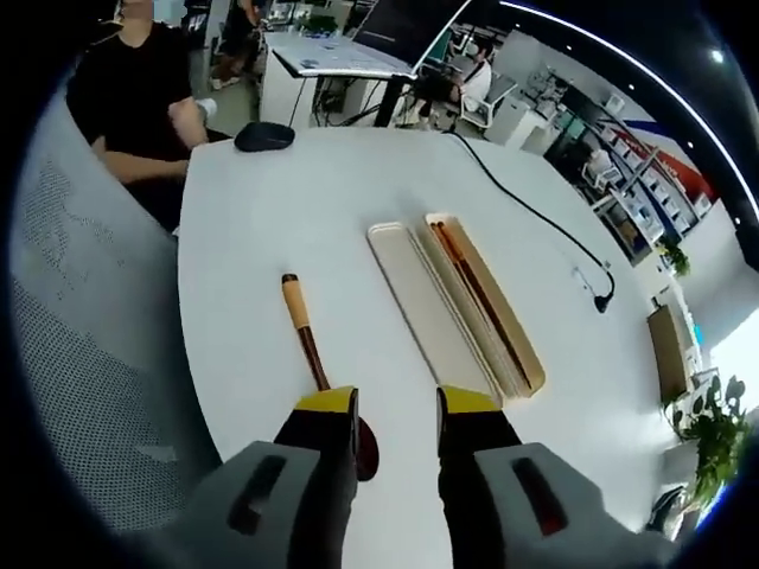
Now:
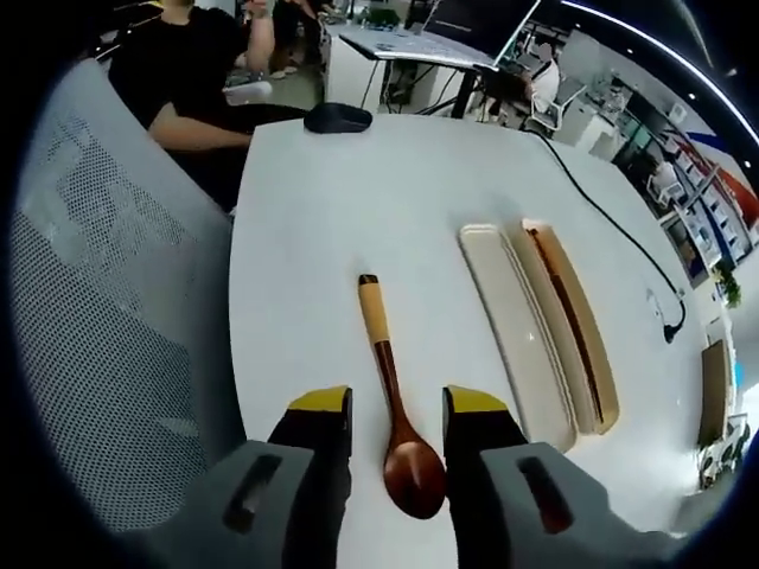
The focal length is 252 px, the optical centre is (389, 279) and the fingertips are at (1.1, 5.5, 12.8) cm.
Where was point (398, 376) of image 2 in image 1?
[321, 356]
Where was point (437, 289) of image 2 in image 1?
[349, 282]
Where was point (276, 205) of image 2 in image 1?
[213, 221]
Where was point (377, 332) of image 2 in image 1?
[300, 320]
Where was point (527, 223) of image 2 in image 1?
[431, 217]
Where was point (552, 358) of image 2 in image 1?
[464, 334]
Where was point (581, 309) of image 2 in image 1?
[490, 289]
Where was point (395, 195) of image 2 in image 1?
[312, 203]
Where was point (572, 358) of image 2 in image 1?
[485, 333]
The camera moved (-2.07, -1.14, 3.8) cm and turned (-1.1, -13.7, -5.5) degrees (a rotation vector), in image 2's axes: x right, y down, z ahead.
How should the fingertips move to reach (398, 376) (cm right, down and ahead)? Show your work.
Same point in image 1: (321, 356)
Lens distortion: small
With the camera's turn undone = (321, 356) rotated by (1.1, 13.7, 5.5) degrees = (376, 344)
Disparity in y = 344 − 376 = -32 px
Pixels from centre = 344 − 279 = 65 px
Depth = (focal length × move down − pixels from centre × move ahead) / disparity = (252 × (-1.14) − 65 × 3.8) / (-32) = (-287.28 − 247) / (-32) = -534.28 / (-32) = 16.7 cm
Right of the camera ≈ 0.7 cm
Down from the camera ≈ 6.8 cm
Offset = (right, down, depth) − fingertips = (0.7, 6.8, 16.7) − (1.1, 5.5, 12.8) = (-0.4, 1.3, 3.9) cm
If I closed now, would that point be between the fingertips? no
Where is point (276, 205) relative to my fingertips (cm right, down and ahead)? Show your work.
Same point in image 1: (213, 221)
Lens distortion: too large to triangulate
Depth by eye ≈ 23.1 cm
Right of the camera ≈ -11.5 cm
Down from the camera ≈ -7.6 cm
Offset = (right, down, depth) − fingertips = (-11.5, -7.6, 23.1) − (1.1, 5.5, 12.8) = (-12.6, -13.1, 10.3) cm
If I closed now, would that point be between the fingertips? no
